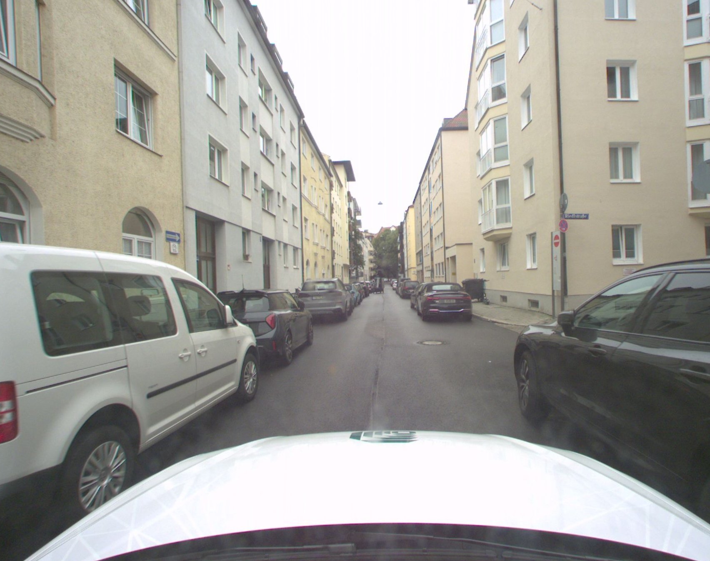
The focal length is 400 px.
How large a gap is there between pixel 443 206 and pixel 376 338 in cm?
2754

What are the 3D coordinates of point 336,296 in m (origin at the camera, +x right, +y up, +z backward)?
(-0.66, -0.60, -15.72)

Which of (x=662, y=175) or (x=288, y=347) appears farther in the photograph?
(x=662, y=175)

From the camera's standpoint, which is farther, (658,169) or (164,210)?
(658,169)

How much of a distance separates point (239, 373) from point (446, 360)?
151 inches

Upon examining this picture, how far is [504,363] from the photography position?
269 inches

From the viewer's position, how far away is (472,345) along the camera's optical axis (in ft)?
28.8

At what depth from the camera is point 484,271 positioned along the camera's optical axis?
22.6 m

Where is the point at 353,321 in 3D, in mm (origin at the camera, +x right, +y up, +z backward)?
(-5, -1561, -15721)

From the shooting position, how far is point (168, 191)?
11.6 metres

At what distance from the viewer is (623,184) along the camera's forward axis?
13.2 meters

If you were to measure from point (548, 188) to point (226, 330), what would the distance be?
12.5 metres

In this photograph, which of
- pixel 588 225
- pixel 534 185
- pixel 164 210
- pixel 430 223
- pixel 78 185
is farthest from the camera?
pixel 430 223

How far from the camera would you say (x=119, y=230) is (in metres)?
9.44

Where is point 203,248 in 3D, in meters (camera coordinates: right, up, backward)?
(-5.31, 1.10, -14.57)

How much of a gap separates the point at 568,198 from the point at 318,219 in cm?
2704

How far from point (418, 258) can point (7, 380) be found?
2624 inches

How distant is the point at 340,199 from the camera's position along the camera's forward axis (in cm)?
5857

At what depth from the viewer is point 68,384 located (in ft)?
8.25

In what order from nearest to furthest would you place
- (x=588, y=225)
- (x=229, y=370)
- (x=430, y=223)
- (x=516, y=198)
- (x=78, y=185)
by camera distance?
(x=229, y=370)
(x=78, y=185)
(x=588, y=225)
(x=516, y=198)
(x=430, y=223)

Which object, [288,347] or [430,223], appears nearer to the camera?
[288,347]

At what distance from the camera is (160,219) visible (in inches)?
441

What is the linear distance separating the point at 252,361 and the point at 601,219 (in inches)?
500
